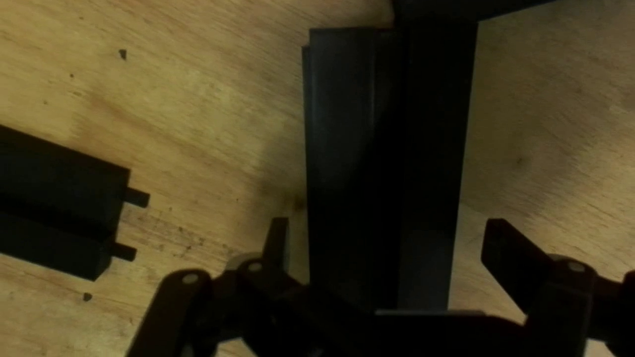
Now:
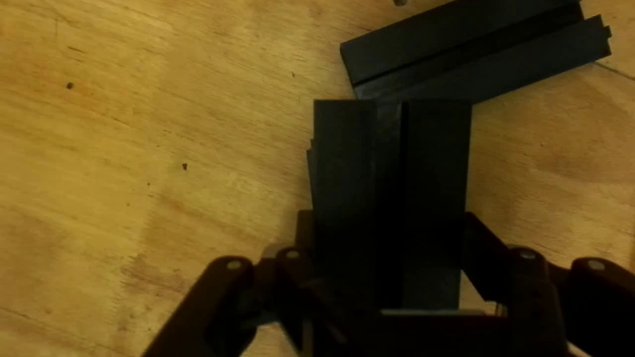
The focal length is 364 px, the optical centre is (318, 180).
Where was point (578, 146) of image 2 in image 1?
out of view
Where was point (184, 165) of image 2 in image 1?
[123, 53]
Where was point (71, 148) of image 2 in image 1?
out of view
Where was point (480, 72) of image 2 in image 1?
out of view
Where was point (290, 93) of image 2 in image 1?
out of view
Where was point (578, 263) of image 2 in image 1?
on the gripper
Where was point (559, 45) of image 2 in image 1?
out of view
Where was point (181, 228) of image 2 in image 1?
[123, 142]
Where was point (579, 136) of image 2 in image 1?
out of view
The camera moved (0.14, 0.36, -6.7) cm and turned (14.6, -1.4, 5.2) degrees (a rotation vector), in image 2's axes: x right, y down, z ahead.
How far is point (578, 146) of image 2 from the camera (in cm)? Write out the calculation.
Match in image 1: out of view, so can't triangulate
Estimated depth ~ 24.0 cm
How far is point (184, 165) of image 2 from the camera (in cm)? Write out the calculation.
Match in image 1: (123, 53)
Lens distortion: small
With the camera's turn undone = (123, 53) rotated by (-14.6, 1.4, -5.2) degrees = (137, 168)
Shift in x = 137 - 184 = -47 px
Pixels from centre = 137 - 318 = -181 px
Depth = (focal length * move right - pixels from centre * move ahead) / shift = (364 * 0.14 - (-181) * (-6.7)) / (-47) = (50.96 - 1212.7) / (-47) = -1161.74 / (-47) = 24.7 cm
